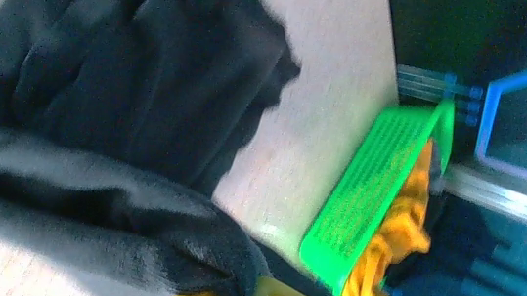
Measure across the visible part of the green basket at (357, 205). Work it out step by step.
Real size ≈ 33.6 cm
Edges: (308, 268), (445, 101)
Size in pixels = √((445 - 308)² + (268 - 101)²) = 216 px
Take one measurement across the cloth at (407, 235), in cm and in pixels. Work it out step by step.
Real size ≈ 7.0 cm
Edges: (384, 221), (428, 247)
Size in pixels = √((428 - 384)² + (247 - 221)²) = 51 px
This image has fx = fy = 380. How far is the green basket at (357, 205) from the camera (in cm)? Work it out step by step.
Distance from the camera = focal length · real size / size in pixels = 380 · 33.6 / 216 = 59.1 cm
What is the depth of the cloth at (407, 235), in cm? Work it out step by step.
Distance from the camera = focal length · real size / size in pixels = 380 · 7.0 / 51 = 52.2 cm
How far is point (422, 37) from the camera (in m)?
0.546
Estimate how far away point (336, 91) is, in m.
0.509
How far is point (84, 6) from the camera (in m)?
0.216
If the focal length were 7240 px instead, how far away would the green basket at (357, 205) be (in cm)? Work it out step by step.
Distance from the camera = focal length · real size / size in pixels = 7240 · 33.6 / 216 = 1126.2 cm
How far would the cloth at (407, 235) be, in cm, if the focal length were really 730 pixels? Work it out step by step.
Distance from the camera = focal length · real size / size in pixels = 730 · 7.0 / 51 = 100.2 cm
